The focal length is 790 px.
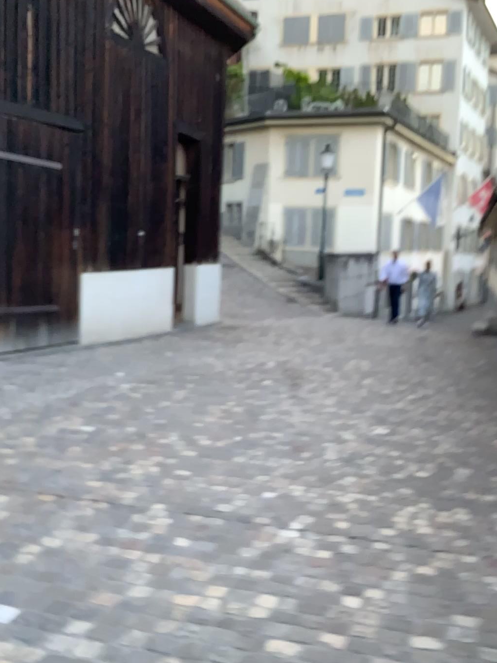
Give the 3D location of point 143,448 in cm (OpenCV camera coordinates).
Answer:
(-64, 71, 484)

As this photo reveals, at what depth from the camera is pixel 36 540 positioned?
132 inches

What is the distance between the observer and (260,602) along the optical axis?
2851 mm

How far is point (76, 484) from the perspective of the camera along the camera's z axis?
4097 millimetres

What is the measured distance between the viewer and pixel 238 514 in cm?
374

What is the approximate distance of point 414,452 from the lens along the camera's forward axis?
488cm

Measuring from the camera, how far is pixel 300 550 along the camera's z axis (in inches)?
131

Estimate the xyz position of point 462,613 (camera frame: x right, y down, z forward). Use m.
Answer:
(0.76, 1.00, 2.80)

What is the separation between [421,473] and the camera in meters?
4.44

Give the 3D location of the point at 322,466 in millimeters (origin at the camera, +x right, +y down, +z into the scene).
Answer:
(427, 777, 4542)

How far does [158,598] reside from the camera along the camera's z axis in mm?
2870

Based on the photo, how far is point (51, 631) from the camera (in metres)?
2.61
